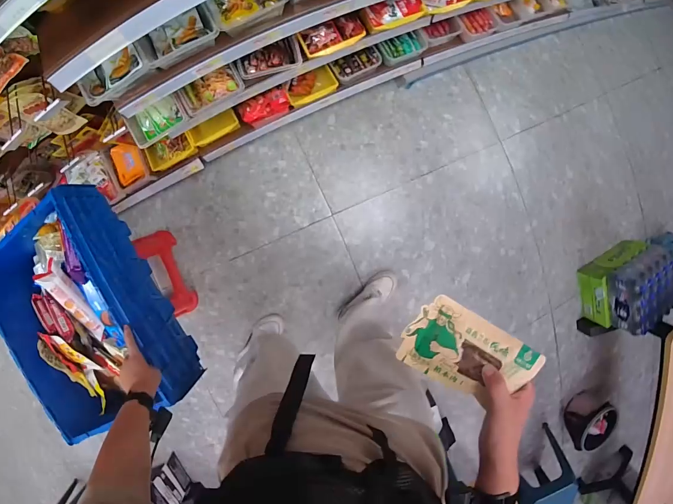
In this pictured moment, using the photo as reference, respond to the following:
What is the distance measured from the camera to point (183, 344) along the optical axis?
0.893m

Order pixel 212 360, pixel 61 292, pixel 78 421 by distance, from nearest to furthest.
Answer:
pixel 61 292 → pixel 78 421 → pixel 212 360

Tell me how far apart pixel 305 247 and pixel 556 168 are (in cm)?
122.2

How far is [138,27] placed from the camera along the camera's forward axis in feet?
1.505

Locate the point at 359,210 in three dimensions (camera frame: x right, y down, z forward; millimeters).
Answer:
(95, -163, 1468)

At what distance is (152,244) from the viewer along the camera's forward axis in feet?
4.626

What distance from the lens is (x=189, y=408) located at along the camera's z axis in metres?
1.566

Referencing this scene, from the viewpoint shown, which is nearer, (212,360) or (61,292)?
(61,292)

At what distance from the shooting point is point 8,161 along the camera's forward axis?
2.955 ft

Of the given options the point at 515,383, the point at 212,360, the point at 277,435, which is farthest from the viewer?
the point at 212,360

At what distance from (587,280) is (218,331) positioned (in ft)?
5.685

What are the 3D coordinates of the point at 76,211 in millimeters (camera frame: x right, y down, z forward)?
(-606, -96, 713)

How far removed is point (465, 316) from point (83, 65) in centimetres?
69.6

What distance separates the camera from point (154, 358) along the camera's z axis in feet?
2.494

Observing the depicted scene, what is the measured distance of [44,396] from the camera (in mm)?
727

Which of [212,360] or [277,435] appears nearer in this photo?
[277,435]

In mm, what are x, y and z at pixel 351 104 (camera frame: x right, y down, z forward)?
(77, -576, 1386)

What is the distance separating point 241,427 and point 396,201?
1134 mm

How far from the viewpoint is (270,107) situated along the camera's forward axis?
1108 millimetres

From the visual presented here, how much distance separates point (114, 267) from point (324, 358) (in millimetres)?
1004

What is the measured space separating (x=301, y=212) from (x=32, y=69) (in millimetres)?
1090

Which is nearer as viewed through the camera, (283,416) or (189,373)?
(283,416)

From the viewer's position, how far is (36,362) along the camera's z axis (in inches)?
28.23
